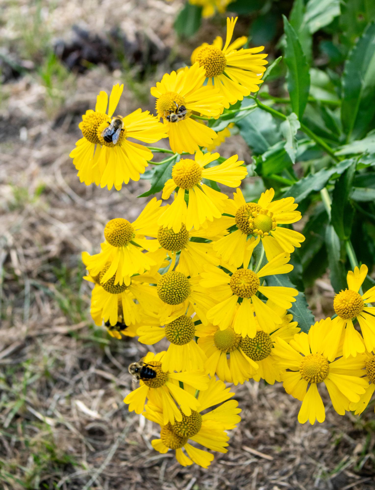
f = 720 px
In the real world, how wide is the yellow daisy-like flower located at (318, 373) in m? Just the number. Answer: 0.038
I want to know how far the yellow daisy-like flower located at (318, 373) is from the camera. (Unit: m) Just the number. Answer: 0.281
What's the yellow flower disc located at (173, 287)'s width in m? Just the number. Answer: 0.014
Tell me the distance between the camera and the green leaf located at (296, 71). (Unit: m) Just the number. Answer: 0.348
